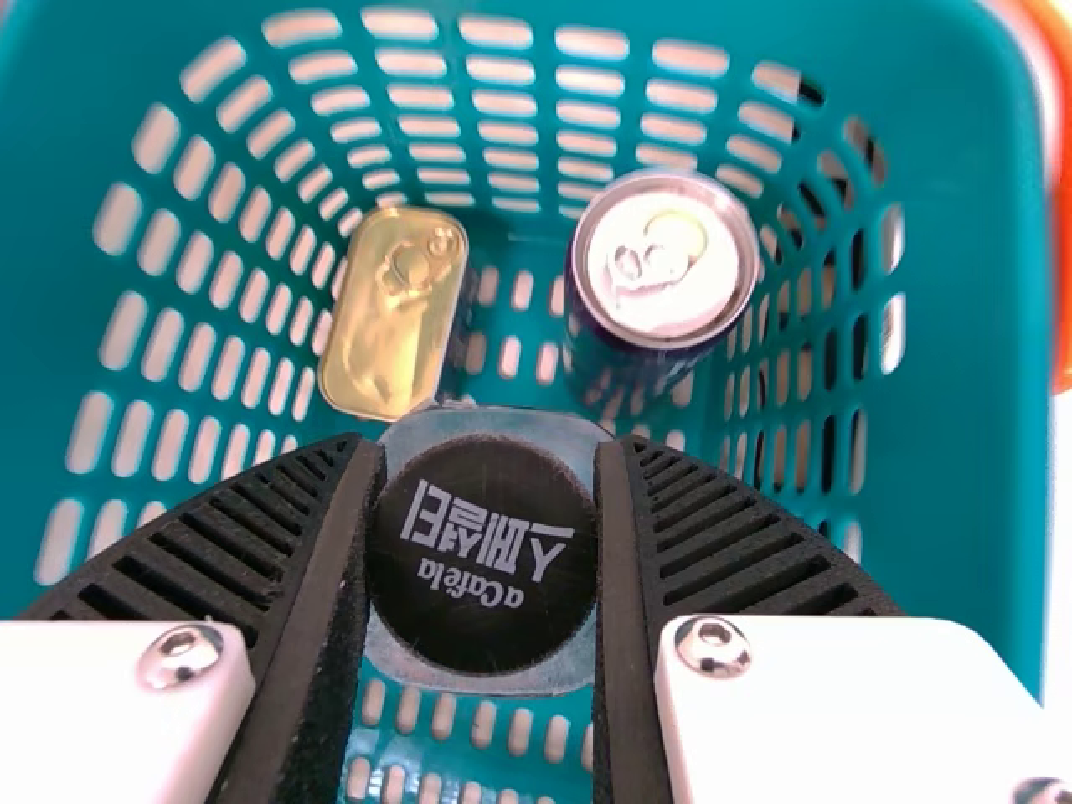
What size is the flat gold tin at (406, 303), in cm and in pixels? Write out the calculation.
Actual span ≈ 10.3 cm
Edges: (376, 420), (431, 209)
Span in the image = √((431 − 376)² + (420 − 209)²) = 218 px
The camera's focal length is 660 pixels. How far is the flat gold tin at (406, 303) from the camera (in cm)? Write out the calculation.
Depth = focal length × actual span / span in the image = 660 × 10.3 / 218 = 31.2 cm
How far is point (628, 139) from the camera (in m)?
0.267
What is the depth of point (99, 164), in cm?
19.0
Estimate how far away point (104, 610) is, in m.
0.079
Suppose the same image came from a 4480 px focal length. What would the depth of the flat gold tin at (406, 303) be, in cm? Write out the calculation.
Depth = focal length × actual span / span in the image = 4480 × 10.3 / 218 = 211.7 cm
